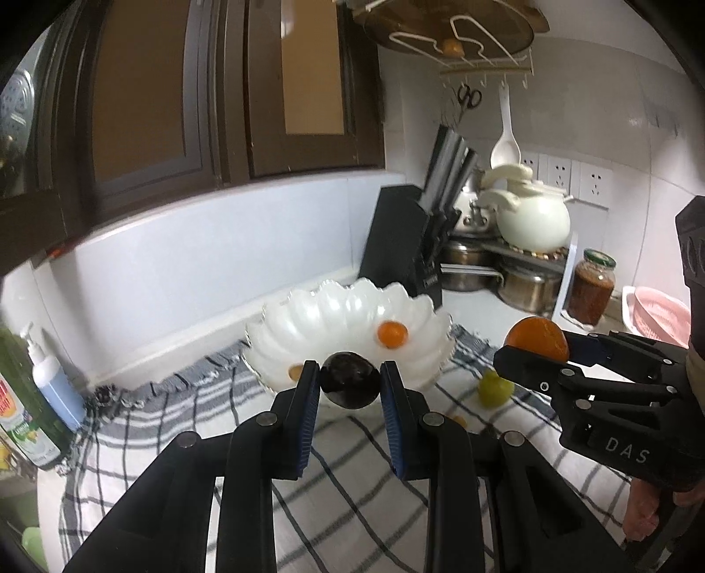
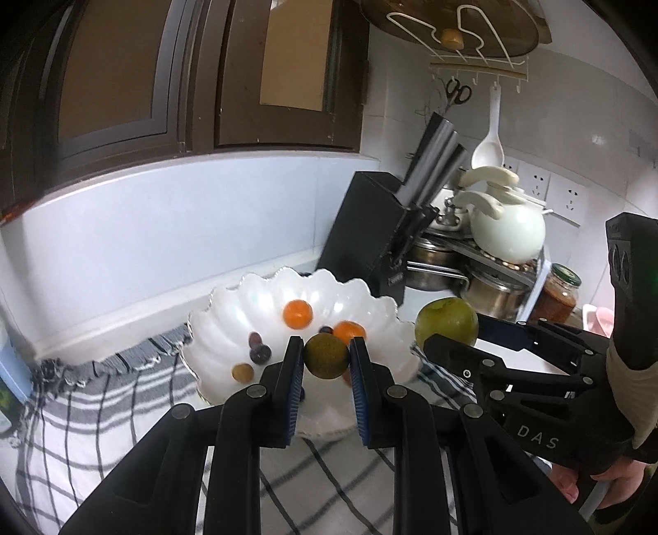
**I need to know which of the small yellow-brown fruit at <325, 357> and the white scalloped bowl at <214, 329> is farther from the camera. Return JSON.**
{"result": "white scalloped bowl"}

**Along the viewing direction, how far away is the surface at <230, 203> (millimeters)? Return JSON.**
{"result_mm": 357}

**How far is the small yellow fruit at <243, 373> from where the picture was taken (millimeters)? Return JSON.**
{"result_mm": 273}

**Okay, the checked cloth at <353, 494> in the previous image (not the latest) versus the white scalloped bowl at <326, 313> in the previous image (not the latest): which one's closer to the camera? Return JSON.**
{"result": "checked cloth"}

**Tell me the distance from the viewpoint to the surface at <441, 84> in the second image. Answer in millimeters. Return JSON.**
{"result_mm": 395}

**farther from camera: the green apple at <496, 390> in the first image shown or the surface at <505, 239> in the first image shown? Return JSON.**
{"result": "surface at <505, 239> in the first image shown"}

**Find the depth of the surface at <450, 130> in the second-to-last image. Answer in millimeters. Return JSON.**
{"result_mm": 290}

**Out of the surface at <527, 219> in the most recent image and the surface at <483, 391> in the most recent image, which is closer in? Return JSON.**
{"result": "surface at <483, 391> in the most recent image"}

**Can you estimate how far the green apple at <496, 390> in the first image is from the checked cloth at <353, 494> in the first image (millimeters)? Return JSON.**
{"result_mm": 200}

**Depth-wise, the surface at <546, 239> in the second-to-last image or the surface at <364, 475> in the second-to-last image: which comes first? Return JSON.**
{"result": "surface at <364, 475> in the second-to-last image"}

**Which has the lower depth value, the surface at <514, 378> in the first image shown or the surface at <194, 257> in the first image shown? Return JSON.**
{"result": "surface at <514, 378> in the first image shown"}

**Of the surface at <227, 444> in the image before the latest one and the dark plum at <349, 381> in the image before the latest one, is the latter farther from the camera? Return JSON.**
{"result": true}

